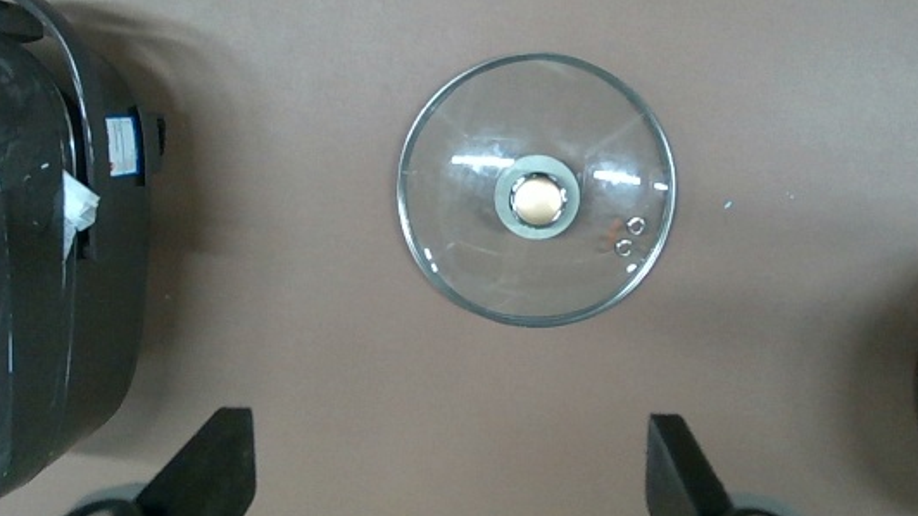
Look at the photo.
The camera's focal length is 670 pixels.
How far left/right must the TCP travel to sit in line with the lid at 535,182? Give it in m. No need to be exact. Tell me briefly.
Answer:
Roughly 0.04 meters to the right for the lid at 535,182.
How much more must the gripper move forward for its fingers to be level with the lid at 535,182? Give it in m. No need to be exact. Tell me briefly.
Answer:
About 0.37 meters.
